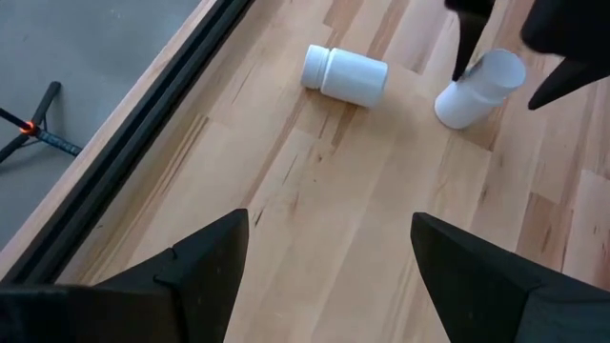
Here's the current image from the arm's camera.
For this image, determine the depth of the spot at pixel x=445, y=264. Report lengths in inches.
3.5
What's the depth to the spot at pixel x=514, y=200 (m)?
0.280
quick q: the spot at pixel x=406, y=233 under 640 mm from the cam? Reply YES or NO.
YES
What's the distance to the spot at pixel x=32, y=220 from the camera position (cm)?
22.7
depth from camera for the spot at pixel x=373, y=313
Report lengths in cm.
23.7
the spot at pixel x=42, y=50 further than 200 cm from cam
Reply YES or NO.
NO
